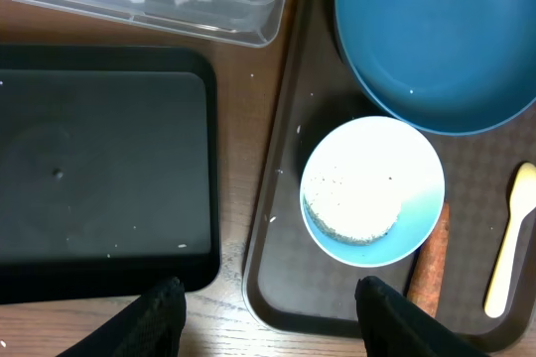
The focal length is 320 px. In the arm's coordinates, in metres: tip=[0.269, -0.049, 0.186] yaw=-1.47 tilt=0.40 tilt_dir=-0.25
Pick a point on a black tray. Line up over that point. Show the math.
Black tray: at (83, 212)
Where the gripper would land: (235, 198)
Error right in the image ≈ -0.128 m
Error up in the image ≈ -0.011 m
Image right, in the arm's axes = (cos(yaw), sin(yaw)) = (cos(-1.47), sin(-1.47)) = (0.101, -0.995)
Image up, in the arm's axes = (-sin(yaw), cos(yaw)) = (0.995, 0.101)
Move = error right × image right + error up × image up = -0.128 × (0.101, -0.995) + (-0.011) × (0.995, 0.101) = (-0.024, 0.126) m
Goal = tip + move = (0.269, -0.049) + (-0.024, 0.126) = (0.245, 0.077) m
Distance to move = √((-0.024)² + 0.126²) = 0.128 m
Already lined up (within 0.02 m)? 0.128 ≥ 0.02, so no
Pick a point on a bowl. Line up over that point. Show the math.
Bowl: at (375, 145)
Where the gripper would land: (235, 198)
Error right in the image ≈ 0.121 m
Error up in the image ≈ 0.049 m
Image right, in the arm's axes = (cos(yaw), sin(yaw)) = (cos(-1.47), sin(-1.47)) = (0.101, -0.995)
Image up, in the arm's axes = (-sin(yaw), cos(yaw)) = (0.995, 0.101)
Move = error right × image right + error up × image up = 0.121 × (0.101, -0.995) + 0.049 × (0.995, 0.101) = (0.061, -0.115) m
Goal = tip + move = (0.269, -0.049) + (0.061, -0.115) = (0.330, -0.164) m
Distance to move = √(0.061² + (-0.115)²) = 0.130 m
Already lined up (within 0.02 m)? 0.130 ≥ 0.02, so no
